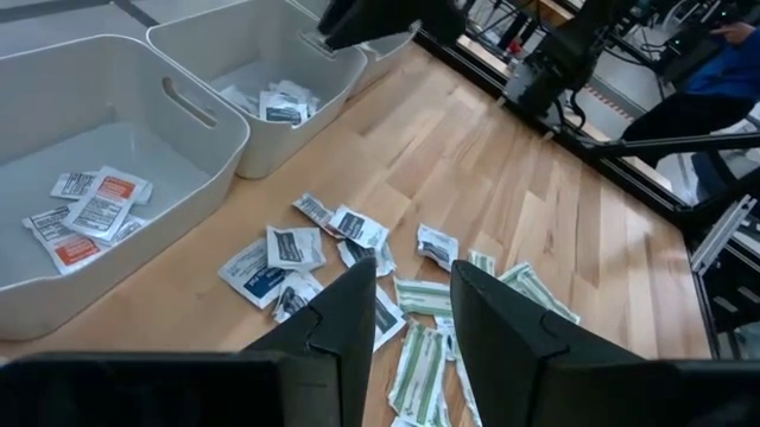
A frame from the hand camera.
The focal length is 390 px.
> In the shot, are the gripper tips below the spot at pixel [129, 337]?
No.
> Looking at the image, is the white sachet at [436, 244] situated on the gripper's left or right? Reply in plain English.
Aligning the TCP with the white sachet at [436, 244] requires a shift to the right.
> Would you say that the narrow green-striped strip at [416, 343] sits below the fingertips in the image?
Yes.
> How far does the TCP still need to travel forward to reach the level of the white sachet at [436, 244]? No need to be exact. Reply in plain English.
The approach-axis offset between the TCP and the white sachet at [436, 244] is 11in.
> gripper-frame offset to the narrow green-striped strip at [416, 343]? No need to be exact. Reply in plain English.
The fingertips will meet the narrow green-striped strip at [416, 343] after a gripper-frame move of 1in right, 6in down and 7in forward.
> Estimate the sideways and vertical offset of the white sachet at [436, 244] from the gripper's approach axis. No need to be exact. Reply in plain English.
To line the gripper up with the white sachet at [436, 244] in its own frame, it should move 2in right and 5in down.
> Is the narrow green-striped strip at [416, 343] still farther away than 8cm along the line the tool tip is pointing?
Yes.
